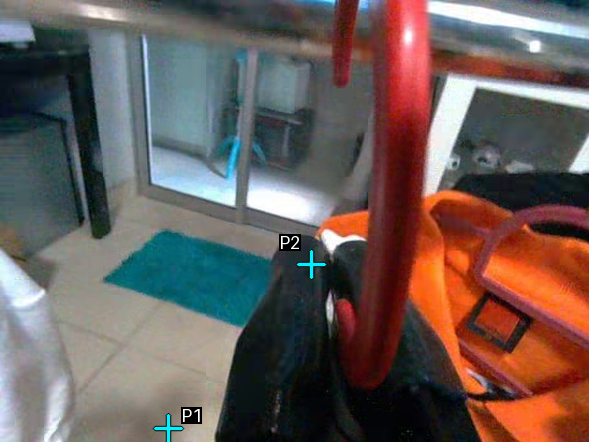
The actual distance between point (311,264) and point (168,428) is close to 94 centimeters.
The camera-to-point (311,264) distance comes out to 8 centimeters.
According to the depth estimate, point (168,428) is 84 centimeters from the camera.
